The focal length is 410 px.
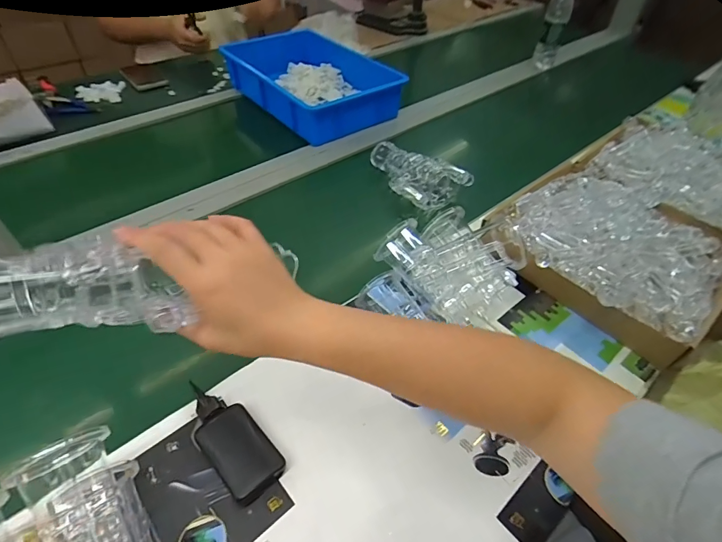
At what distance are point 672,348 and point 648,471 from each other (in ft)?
1.087

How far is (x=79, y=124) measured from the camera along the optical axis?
3.065 ft

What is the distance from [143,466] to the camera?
16.16 inches

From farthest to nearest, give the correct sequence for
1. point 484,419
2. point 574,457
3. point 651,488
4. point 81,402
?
point 81,402, point 484,419, point 574,457, point 651,488

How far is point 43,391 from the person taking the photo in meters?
0.763

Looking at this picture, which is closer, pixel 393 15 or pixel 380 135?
pixel 380 135

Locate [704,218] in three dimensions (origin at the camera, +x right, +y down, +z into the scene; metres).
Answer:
(0.557, -0.085, 0.650)

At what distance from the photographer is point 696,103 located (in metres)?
1.023

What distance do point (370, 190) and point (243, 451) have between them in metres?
0.626

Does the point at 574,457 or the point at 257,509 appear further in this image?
the point at 257,509

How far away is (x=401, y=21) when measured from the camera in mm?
1410

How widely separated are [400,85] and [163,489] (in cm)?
84.7

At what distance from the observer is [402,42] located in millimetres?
1447

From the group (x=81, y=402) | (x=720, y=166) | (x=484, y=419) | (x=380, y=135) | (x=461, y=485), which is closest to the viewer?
(x=484, y=419)

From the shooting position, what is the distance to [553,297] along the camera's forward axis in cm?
58.4

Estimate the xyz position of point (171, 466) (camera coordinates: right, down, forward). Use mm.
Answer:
(-192, 198, 416)

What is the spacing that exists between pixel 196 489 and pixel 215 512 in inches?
1.21

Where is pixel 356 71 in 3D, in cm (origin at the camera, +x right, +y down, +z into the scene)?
(-1.0, -51.6, 104.9)

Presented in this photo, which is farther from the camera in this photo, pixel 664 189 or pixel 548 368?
pixel 664 189

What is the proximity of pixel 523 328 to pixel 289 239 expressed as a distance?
58.9 centimetres

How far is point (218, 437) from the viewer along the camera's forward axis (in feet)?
1.371

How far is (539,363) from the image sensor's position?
320mm
